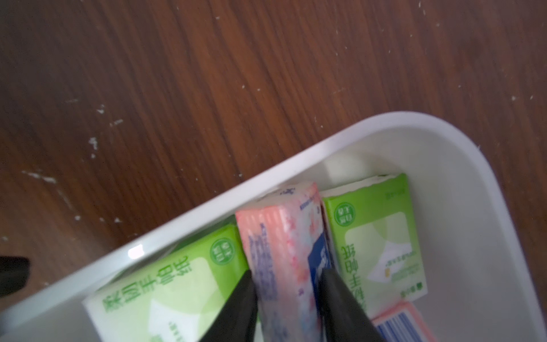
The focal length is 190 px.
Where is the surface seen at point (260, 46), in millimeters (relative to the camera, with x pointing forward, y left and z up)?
(134, 14, 82)

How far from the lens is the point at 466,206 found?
100 millimetres

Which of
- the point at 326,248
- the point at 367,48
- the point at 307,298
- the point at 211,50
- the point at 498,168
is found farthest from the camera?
the point at 498,168

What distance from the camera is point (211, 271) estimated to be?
0.10 metres

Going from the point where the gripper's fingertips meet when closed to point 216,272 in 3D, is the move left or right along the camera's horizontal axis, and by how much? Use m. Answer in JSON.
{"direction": "left", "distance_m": 0.038}

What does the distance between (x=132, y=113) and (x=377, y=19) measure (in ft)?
0.62

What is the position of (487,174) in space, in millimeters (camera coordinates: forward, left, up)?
(90, -97, -1)

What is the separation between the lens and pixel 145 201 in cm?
12.2

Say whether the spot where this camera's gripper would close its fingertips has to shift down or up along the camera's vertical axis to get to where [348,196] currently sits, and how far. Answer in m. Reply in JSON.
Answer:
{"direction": "up", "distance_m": 0.037}

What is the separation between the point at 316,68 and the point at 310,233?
0.366 ft

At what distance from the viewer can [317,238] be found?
96 mm

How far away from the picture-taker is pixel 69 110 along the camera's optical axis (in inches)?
4.48

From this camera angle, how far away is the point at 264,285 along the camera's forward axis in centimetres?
8.6

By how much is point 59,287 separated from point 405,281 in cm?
16.2

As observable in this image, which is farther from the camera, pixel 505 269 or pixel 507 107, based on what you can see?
pixel 507 107

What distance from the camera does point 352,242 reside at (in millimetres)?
113

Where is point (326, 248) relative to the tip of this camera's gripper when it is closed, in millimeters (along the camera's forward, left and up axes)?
(9, -19, 12)

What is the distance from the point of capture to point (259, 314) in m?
0.09

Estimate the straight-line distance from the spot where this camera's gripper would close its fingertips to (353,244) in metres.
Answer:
0.04

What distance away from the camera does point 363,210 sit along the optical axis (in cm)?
11.4

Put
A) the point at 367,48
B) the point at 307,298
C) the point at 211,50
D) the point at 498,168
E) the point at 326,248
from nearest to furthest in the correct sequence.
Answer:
the point at 307,298 < the point at 326,248 < the point at 211,50 < the point at 367,48 < the point at 498,168

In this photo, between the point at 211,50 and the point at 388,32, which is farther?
the point at 388,32

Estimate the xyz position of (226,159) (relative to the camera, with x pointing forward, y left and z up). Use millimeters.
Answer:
(131, 37, 8)

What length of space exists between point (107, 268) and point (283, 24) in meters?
0.16

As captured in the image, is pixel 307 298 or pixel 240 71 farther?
pixel 240 71

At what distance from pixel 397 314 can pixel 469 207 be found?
0.223ft

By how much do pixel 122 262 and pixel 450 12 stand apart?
10.66 inches
